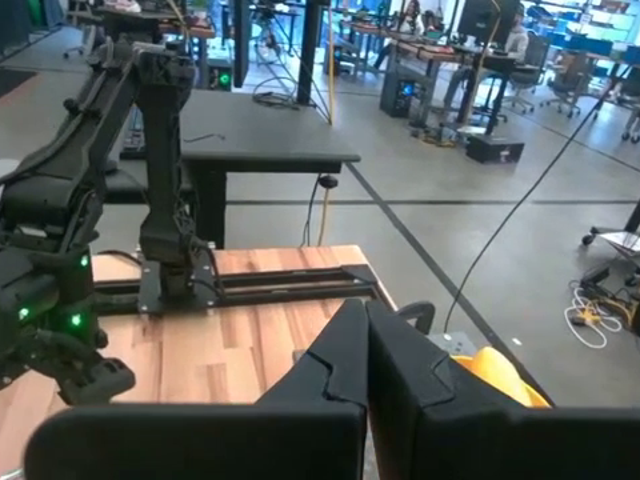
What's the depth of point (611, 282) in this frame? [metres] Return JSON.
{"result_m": 2.614}
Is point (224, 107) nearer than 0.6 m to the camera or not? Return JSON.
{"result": false}
